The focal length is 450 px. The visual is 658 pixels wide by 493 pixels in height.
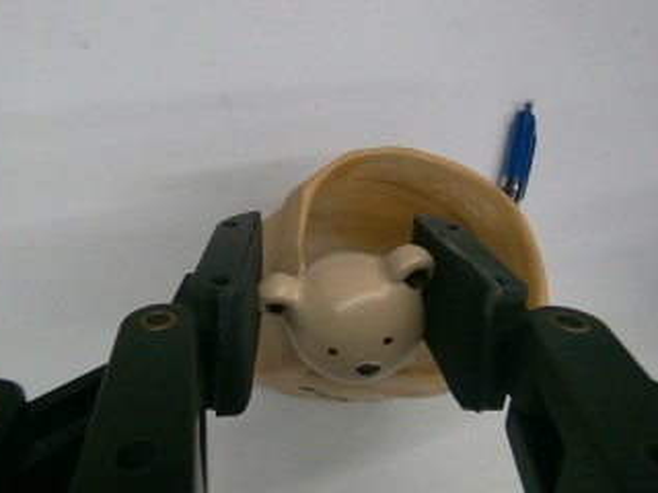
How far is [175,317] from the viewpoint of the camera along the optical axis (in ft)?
0.239

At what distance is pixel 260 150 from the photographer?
198 millimetres

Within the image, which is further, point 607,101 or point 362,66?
point 607,101

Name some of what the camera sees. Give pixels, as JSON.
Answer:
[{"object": "tan cup", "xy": [488, 220]}]

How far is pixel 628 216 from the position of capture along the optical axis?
0.869 ft

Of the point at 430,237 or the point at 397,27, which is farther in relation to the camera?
the point at 397,27

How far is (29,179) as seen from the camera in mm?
163

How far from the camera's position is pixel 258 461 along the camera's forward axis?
0.165m

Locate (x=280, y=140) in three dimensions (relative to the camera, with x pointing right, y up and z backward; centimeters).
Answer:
(-2.2, 4.8, -20.3)

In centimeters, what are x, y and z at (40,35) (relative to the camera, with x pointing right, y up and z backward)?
(-12.0, 8.8, -17.9)

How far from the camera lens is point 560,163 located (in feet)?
0.845

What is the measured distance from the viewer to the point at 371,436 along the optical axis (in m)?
0.182

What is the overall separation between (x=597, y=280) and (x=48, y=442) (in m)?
0.259

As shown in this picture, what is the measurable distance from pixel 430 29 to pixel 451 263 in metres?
0.204

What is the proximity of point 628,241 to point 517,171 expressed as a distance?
85mm

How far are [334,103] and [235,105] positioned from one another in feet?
0.159

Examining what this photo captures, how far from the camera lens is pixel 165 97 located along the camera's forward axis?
0.622 ft

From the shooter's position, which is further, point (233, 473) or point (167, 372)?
point (233, 473)
